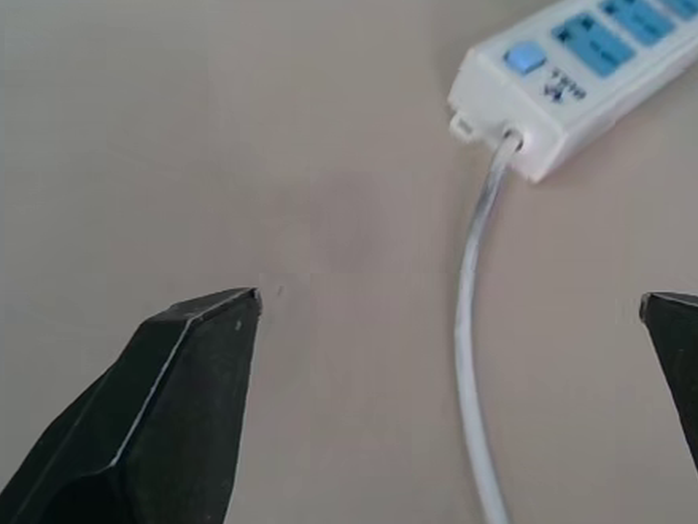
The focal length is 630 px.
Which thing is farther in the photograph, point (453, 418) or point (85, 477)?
point (453, 418)

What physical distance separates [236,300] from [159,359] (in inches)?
0.96

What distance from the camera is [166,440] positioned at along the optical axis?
6.9cm

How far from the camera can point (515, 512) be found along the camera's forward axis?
199 mm

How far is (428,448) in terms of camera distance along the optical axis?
0.683 feet

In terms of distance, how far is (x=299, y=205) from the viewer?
0.816 feet

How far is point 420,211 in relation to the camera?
25.9cm

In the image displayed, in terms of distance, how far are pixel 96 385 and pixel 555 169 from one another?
24.9 cm

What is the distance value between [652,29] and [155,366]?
0.30 metres

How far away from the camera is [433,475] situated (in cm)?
20.4

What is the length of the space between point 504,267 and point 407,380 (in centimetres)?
6.4

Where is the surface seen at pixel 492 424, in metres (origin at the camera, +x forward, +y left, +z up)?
(0.214, -0.049, -0.056)

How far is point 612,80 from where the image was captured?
0.26 m

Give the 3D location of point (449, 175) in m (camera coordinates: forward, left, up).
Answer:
(0.272, -0.044, 0.038)

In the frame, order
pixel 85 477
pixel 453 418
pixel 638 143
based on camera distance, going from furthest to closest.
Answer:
pixel 638 143, pixel 453 418, pixel 85 477

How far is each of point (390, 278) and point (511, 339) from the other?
0.05 m

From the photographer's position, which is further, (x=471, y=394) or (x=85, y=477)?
(x=471, y=394)

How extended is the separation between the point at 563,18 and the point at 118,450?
0.910 ft

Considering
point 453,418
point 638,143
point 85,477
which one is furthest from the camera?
point 638,143

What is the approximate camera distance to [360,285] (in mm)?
236

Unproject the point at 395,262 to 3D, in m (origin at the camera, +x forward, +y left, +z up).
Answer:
(0.245, -0.018, 0.000)

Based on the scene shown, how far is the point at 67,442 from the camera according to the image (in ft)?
0.21

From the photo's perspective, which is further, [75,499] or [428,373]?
[428,373]
